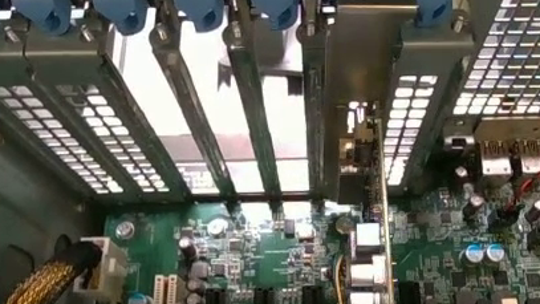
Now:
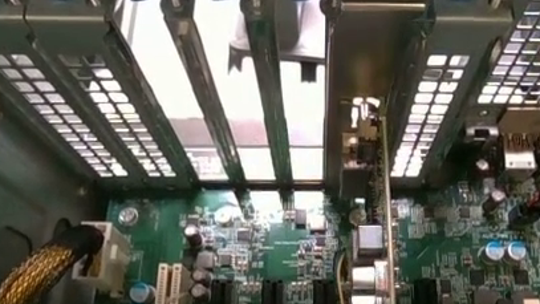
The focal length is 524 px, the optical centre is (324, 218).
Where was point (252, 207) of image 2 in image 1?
[243, 218]
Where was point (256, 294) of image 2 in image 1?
[249, 301]
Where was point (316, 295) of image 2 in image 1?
[305, 300]
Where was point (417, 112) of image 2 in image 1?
[393, 126]
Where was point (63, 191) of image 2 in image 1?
[62, 209]
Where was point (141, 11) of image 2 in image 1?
[131, 44]
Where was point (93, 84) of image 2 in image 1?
[88, 110]
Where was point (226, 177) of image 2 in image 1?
[217, 190]
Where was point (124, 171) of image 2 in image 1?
[119, 188]
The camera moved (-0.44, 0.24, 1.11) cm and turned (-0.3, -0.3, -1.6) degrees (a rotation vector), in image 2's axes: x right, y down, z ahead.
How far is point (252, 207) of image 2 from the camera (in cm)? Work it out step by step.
In image 1: (243, 218)
Lens distortion: small
With the camera's turn undone = (243, 218) rotated by (0.3, 0.3, 1.6) degrees = (246, 213)
Parallax in x = 246 - 252 = -6 px, too small to triangulate
Estimated depth ≈ 23.0 cm
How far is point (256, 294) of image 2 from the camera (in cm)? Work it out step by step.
In image 1: (249, 301)
Lens distortion: small
With the camera's turn undone = (249, 301) rotated by (0.3, 0.3, 1.6) degrees = (250, 296)
Parallax in x = 250 - 256 = -6 px, too small to triangulate
Estimated depth ≈ 21.6 cm
